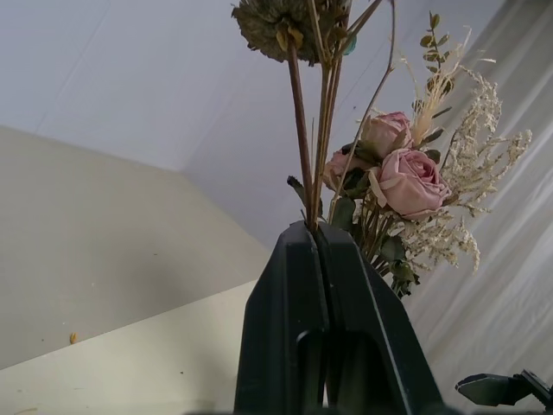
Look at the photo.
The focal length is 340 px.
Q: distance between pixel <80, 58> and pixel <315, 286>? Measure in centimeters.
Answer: Approx. 60.1 centimeters.
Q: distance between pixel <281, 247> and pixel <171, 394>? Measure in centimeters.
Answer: Approx. 26.2 centimeters.
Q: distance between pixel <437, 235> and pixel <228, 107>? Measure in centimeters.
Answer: Approx. 75.1 centimeters.
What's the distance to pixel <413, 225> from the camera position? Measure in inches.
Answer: Approx. 9.5 inches.
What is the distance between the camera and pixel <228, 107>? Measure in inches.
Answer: Approx. 35.2 inches.
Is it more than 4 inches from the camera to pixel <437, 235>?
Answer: Yes.
